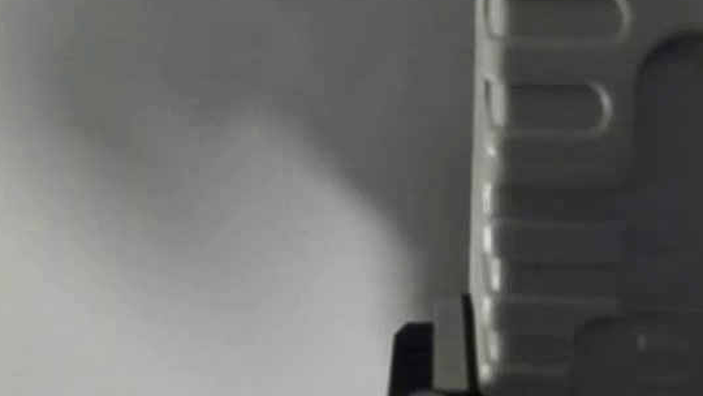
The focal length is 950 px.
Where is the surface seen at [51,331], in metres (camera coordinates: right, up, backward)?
(-0.069, -0.031, -0.229)

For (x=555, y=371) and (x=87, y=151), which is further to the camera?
(x=87, y=151)

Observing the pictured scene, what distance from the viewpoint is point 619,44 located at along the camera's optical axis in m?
0.117

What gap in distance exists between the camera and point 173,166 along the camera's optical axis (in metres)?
0.219

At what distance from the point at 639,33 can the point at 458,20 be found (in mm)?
93

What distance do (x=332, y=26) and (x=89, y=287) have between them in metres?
0.082

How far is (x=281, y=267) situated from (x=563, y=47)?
117 mm

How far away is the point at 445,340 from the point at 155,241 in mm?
99

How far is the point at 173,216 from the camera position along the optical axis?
22.1 cm

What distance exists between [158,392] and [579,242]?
135 millimetres

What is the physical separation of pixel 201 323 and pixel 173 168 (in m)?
0.036

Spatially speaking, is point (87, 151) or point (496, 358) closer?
point (496, 358)

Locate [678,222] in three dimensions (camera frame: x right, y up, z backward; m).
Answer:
(0.043, -0.003, -0.122)

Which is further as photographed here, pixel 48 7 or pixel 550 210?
pixel 48 7

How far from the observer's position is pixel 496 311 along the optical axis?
0.127 metres

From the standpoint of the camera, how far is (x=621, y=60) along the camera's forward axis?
11.8 cm

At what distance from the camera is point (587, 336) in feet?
0.417

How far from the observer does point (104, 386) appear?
0.230 metres

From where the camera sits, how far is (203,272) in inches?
8.77

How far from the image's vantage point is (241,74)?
0.703 ft

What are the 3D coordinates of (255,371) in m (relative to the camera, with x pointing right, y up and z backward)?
(-0.022, -0.041, -0.225)
